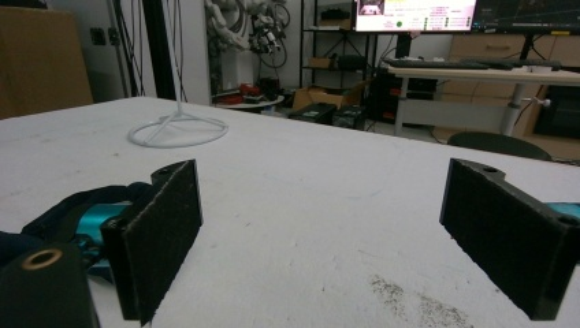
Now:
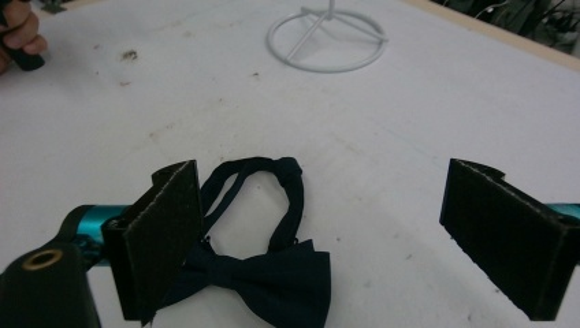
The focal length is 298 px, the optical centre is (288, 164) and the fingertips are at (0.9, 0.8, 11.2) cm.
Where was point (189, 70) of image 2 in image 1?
[46, 159]
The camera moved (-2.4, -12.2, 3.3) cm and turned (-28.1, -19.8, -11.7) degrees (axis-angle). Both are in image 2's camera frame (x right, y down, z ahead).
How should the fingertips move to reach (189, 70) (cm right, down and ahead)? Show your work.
Same point in image 1: (46, 159)
Lens distortion: small
Corrected for the turn = (46, 159) rotated by (28.1, 19.8, 11.7) degrees = (180, -25)
Shift in y = -25 - 70 = -95 px
Pixels from centre = -25 - 164 = -189 px
Depth = (focal length × move down - pixels from centre × move ahead) / shift = (298 × (-12.2) - (-189) × 3.3) / (-95) = (-3635.6 - (-623.7)) / (-95) = -3011.9 / (-95) = 31.7 cm
Right of the camera ≈ -10.7 cm
Down from the camera ≈ -10.2 cm
Offset = (right, down, depth) - fingertips = (-10.7, -10.2, 31.7) - (0.9, 0.8, 11.2) = (-11.6, -11.0, 20.5) cm
Between the fingers? no
